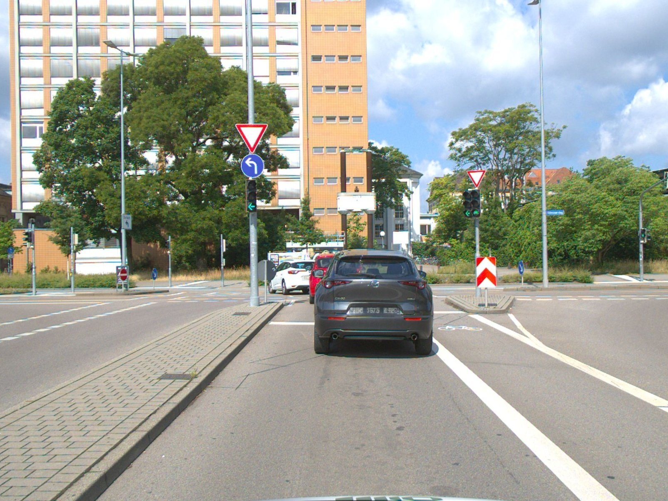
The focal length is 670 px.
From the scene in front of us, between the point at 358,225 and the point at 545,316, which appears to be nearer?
the point at 545,316

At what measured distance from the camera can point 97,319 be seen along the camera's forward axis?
16.9 meters

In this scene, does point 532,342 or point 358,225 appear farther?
point 358,225

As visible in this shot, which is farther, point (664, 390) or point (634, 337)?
point (634, 337)

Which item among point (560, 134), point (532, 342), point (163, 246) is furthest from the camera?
point (560, 134)

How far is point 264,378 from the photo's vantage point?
26.8ft

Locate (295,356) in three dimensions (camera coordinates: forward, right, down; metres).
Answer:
(9.70, -0.55, 1.44)

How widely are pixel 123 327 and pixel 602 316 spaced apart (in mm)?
10946

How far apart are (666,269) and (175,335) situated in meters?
44.4

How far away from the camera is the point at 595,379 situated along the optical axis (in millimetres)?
8227

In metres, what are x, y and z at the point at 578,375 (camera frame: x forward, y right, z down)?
(8.45, 3.10, 1.51)

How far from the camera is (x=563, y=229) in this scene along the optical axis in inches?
2025

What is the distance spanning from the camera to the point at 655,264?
158 ft

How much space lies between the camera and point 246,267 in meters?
63.4

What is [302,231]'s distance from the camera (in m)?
45.2

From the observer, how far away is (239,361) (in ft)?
30.7

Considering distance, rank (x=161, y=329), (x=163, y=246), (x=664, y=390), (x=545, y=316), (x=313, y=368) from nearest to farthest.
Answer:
(x=664, y=390) < (x=313, y=368) < (x=161, y=329) < (x=545, y=316) < (x=163, y=246)

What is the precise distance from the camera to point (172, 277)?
5637 centimetres

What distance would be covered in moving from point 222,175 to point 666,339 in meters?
48.7

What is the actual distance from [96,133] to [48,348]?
4585 centimetres

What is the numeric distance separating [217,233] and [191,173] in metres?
5.19

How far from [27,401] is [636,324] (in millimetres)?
12074

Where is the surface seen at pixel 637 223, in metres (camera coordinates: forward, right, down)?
(44.72, 20.36, -1.72)
